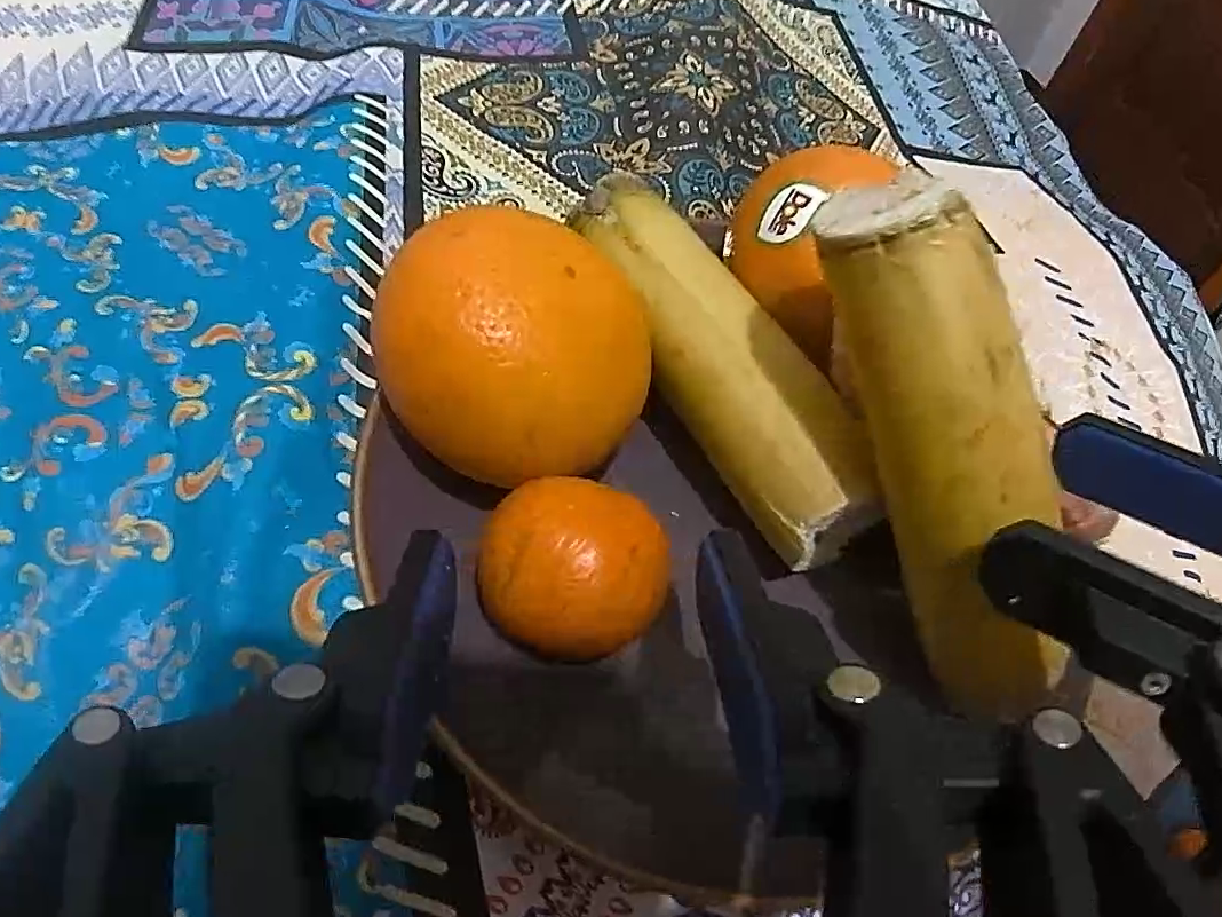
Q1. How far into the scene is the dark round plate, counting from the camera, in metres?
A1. 0.127 meters

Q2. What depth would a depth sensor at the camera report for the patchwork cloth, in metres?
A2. 0.144 meters

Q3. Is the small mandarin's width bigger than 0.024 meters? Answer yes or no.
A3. Yes

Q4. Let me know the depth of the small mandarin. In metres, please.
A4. 0.114 meters

